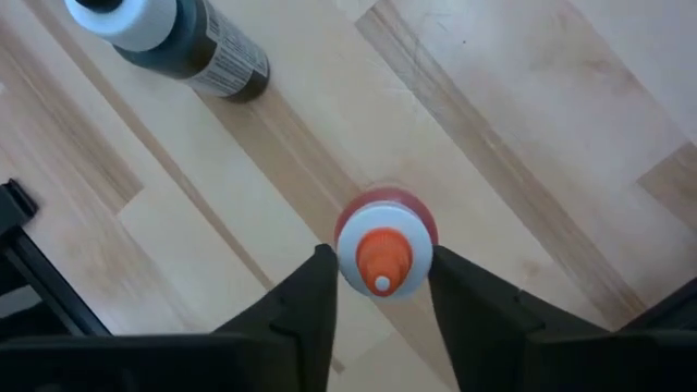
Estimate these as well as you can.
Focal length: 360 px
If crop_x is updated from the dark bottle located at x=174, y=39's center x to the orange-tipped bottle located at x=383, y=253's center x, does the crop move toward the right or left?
right

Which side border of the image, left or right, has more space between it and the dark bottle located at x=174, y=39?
right

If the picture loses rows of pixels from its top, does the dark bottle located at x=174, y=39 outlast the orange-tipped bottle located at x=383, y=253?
no

